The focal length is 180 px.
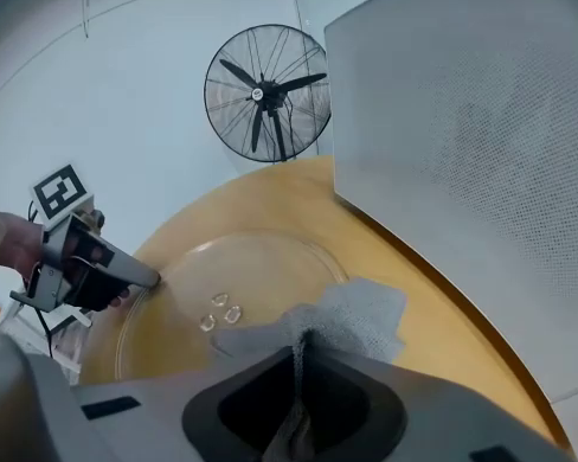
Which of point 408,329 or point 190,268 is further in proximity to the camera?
point 190,268

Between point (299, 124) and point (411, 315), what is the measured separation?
1.088m

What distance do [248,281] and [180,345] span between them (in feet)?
0.307

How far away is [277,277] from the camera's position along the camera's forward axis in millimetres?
182

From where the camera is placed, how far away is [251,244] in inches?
9.34

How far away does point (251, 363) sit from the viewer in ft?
0.248

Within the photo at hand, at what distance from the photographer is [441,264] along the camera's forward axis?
0.426 feet

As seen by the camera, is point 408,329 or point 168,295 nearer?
point 408,329

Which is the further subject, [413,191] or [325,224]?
[325,224]

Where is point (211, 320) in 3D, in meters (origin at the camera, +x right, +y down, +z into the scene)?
(-0.076, 0.084, 0.152)

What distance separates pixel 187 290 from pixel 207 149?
129.0cm

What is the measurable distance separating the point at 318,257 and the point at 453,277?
0.136 m

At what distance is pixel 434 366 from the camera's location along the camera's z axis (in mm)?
84

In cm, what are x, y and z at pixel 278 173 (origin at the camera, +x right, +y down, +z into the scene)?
(-3.0, -17.0, 52.5)

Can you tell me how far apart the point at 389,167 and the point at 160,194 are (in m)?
1.467

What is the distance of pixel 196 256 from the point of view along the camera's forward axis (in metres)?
0.239

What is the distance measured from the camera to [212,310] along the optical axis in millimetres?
161

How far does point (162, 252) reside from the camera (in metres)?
0.280

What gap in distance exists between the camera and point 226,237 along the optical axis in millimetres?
262

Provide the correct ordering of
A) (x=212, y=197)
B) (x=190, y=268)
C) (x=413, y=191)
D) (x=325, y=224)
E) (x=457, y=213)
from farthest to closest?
1. (x=212, y=197)
2. (x=325, y=224)
3. (x=190, y=268)
4. (x=413, y=191)
5. (x=457, y=213)

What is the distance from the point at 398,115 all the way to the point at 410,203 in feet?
0.267

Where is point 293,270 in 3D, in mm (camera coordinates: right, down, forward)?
(4, 42, 187)

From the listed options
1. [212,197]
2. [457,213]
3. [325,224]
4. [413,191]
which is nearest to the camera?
[457,213]
